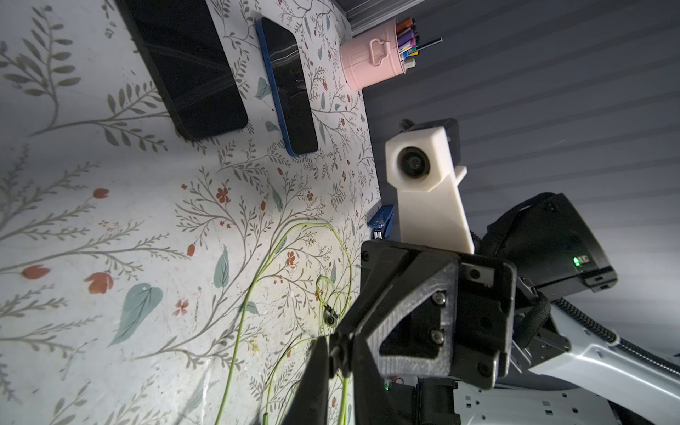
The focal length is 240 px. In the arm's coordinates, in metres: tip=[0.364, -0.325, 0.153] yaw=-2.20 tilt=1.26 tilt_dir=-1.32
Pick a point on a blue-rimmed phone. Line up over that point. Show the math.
Blue-rimmed phone: pixel (286, 89)
Spot straight below the gripper: (152, 332)
Error right in the picture ≈ 0.077 m
Error up in the picture ≈ 0.251 m
Picture right, in the arm's axes = (cos(yaw), sin(yaw)) = (cos(-2.20), sin(-2.20)) = (-0.589, -0.808)
Picture up, in the arm's axes = (-sin(yaw), cos(yaw)) = (0.808, -0.589)
Move = error right × picture right + error up × picture up = 0.077 × (-0.589, -0.808) + 0.251 × (0.808, -0.589) = (0.157, -0.210) m
New position = tip + move = (0.364, -0.325) + (0.157, -0.210) = (0.521, -0.535) m
Distance to move = √(0.157² + (-0.210)²) = 0.262 m
Lined up before the move (within 0.02 m)? 0.262 ≥ 0.02, so no
